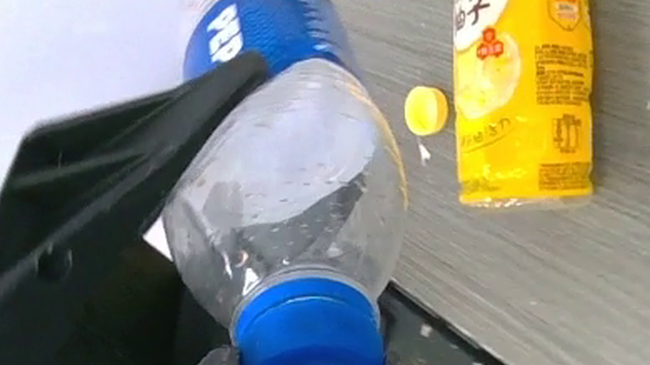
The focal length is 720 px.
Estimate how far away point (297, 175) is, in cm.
17.7
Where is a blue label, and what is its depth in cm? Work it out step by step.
Pixel: (272, 19)
Endpoints: (194, 31), (342, 25)
Apparent size = √((342 − 194)² + (31 − 25)²) = 148 px
Physical size ≈ 5.0 cm
Depth = focal length × physical size / apparent size = 720 × 5.0 / 148 = 24.3 cm
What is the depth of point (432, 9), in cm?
46.2
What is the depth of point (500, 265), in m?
0.446
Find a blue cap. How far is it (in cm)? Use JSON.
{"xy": [305, 327], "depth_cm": 14.2}
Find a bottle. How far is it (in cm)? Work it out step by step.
Pixel: (285, 207)
Endpoints: (183, 176), (406, 194)
Apparent size = √((406 − 183)² + (194 − 176)²) = 224 px
Physical size ≈ 5.7 cm
Depth = focal length × physical size / apparent size = 720 × 5.7 / 224 = 18.3 cm
